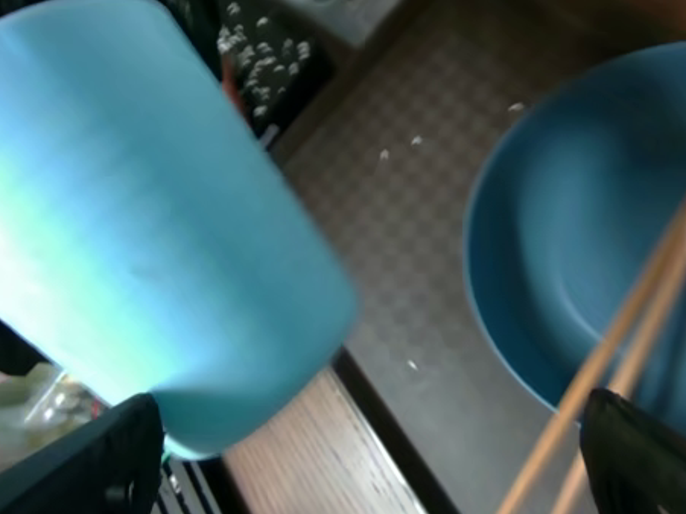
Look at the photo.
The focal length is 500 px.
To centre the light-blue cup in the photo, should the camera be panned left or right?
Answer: left
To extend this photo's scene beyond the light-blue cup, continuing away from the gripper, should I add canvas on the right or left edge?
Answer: left
